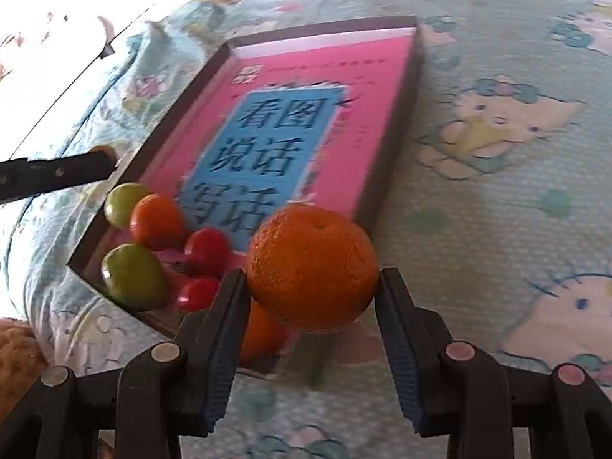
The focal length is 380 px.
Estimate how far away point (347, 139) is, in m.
0.28
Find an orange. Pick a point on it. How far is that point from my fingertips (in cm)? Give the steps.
Where the fingertips would meet: pixel (317, 285), depth ≈ 12.9 cm
Orange: pixel (313, 274), depth ≈ 10.4 cm
Ahead = object depth - fingertip depth = 10.4 - 12.9 = -2.5 cm
Right of the fingertips ≈ -0.1 cm
Down from the fingertips ≈ -1.0 cm
Distance = √(ahead² + right² + down²) = √((-2.5)² + (-0.1)² + (-1.0)²) = 2.7 cm
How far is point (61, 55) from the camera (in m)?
1.05
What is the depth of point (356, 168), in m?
0.26
